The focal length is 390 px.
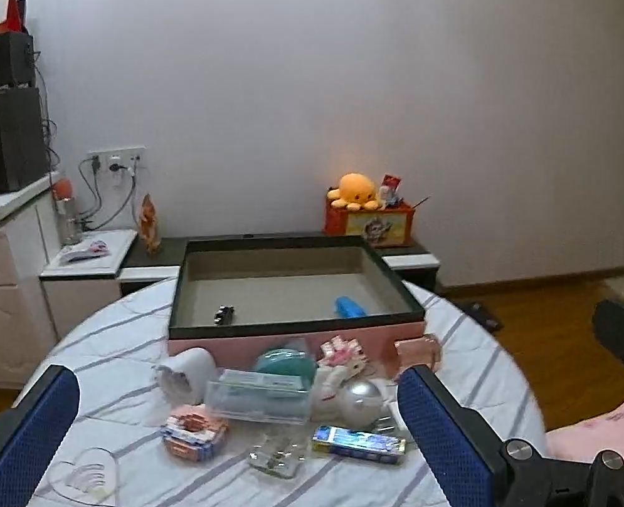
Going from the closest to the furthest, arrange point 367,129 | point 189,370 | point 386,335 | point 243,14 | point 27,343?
point 189,370 → point 386,335 → point 27,343 → point 243,14 → point 367,129

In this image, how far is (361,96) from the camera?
149.7 centimetres

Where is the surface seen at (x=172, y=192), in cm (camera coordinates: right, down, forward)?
(-55.5, -24.8, 146.7)

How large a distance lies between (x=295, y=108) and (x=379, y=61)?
16.37 inches

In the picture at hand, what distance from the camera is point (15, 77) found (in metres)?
0.931

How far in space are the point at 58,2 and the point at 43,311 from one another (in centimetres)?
122.8

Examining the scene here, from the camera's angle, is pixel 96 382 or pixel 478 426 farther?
pixel 96 382

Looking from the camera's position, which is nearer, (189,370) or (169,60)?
(189,370)

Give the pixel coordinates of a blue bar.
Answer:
(350, 307)

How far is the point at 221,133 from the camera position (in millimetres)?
1427

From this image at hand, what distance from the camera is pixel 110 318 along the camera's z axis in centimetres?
45.4

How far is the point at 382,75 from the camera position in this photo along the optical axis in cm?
148.0

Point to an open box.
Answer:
(294, 329)

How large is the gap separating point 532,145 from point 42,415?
2.198 metres

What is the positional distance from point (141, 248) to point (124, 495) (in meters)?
1.296

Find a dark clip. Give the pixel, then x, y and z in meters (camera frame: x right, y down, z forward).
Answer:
(224,314), at (-0.106, 0.075, 0.462)

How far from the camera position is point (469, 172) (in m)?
1.746

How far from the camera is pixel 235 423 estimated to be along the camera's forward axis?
0.322 m

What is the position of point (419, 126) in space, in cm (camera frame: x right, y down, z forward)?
(49.4, -55.1, 160.4)

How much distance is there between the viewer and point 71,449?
0.843ft
